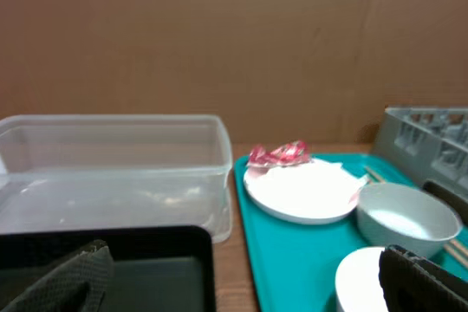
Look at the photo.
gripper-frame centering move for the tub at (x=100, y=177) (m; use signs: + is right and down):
-0.151, 0.074
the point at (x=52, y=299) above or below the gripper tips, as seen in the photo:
below
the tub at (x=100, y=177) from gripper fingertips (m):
0.246
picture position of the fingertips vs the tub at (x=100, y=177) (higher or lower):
lower
